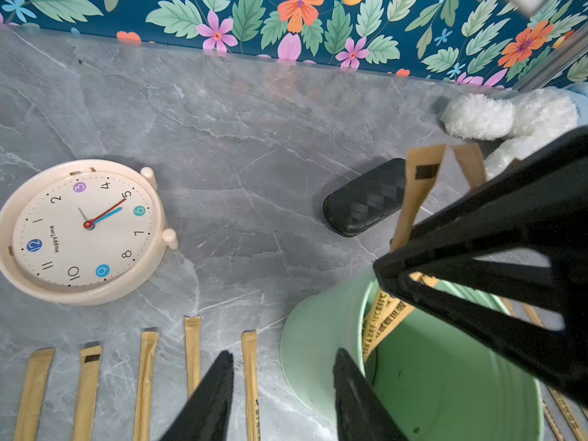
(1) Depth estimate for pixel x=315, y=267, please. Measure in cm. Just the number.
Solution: 28.9
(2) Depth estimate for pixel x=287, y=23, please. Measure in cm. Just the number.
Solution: 39.5
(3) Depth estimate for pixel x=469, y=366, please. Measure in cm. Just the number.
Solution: 15.7
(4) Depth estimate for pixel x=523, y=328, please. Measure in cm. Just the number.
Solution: 7.6
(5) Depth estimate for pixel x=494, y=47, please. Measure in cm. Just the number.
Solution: 51.1
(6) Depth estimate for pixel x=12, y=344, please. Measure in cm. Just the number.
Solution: 19.3
